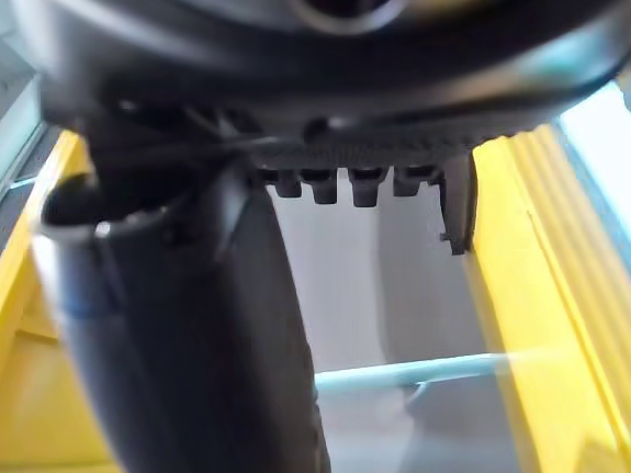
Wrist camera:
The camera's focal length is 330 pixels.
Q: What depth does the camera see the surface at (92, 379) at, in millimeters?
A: 51 millimeters
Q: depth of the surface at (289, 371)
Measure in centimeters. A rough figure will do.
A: 7 centimeters
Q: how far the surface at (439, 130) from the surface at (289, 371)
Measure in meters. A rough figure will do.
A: 0.06 meters
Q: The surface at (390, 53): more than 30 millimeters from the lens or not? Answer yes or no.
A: yes
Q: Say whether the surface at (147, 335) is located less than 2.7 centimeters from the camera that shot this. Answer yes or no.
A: no
